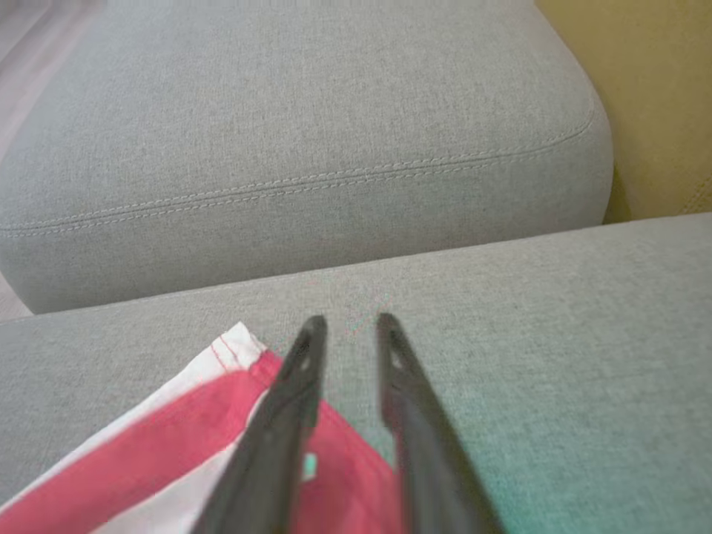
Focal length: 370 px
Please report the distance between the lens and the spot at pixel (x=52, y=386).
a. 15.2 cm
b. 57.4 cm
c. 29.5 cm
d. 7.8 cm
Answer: a.
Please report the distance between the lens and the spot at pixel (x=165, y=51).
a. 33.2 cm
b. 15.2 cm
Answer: a.
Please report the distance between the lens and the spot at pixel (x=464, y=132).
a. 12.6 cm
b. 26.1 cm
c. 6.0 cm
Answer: b.
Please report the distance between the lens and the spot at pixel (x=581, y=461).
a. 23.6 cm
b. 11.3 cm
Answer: b.
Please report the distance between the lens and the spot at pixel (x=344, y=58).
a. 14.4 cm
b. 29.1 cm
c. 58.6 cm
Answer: b.
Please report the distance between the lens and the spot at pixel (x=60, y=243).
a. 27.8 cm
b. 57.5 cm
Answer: a.
